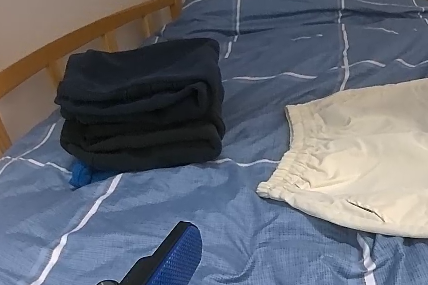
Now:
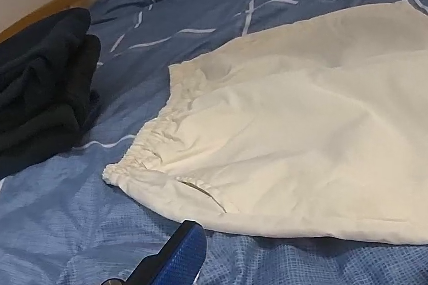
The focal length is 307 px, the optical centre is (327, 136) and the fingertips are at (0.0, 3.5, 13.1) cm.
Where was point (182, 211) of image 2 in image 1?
[352, 220]
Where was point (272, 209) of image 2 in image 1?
[413, 221]
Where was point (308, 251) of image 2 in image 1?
out of view
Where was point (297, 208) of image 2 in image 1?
out of view
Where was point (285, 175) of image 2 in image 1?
[417, 202]
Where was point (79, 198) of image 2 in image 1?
[234, 203]
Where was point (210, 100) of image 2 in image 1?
[343, 144]
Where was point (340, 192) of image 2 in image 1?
out of view
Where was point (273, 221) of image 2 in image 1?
[416, 228]
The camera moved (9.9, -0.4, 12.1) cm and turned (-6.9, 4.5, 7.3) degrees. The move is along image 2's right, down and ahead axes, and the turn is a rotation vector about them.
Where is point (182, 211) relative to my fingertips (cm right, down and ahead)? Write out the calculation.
Match in image 1: (352, 220)
Lens distortion: too large to triangulate
Depth by eye ≈ 17.2 cm
Right of the camera ≈ -9.0 cm
Down from the camera ≈ 4.6 cm
From the fingertips = (right, down, depth) - fingertips = (-9.0, 4.6, 17.2) - (0.0, 3.5, 13.1) = (-9.0, 1.1, 4.1) cm
Between the fingers? no
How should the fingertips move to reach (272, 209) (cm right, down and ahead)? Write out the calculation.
Match in image 1: (413, 221)
Lens distortion: too large to triangulate
Depth by eye ≈ 16.8 cm
Right of the camera = (x - centre x) * depth / focal length = (272 - 327) * 16.8 / 307 = -3.0 cm
Down from the camera = (y - centre y) * depth / focal length = (209 - 136) * 16.8 / 307 = 4.0 cm
From the fingertips = (right, down, depth) - fingertips = (-3.0, 4.0, 16.8) - (0.0, 3.5, 13.1) = (-3.0, 0.5, 3.7) cm
Between the fingers? no
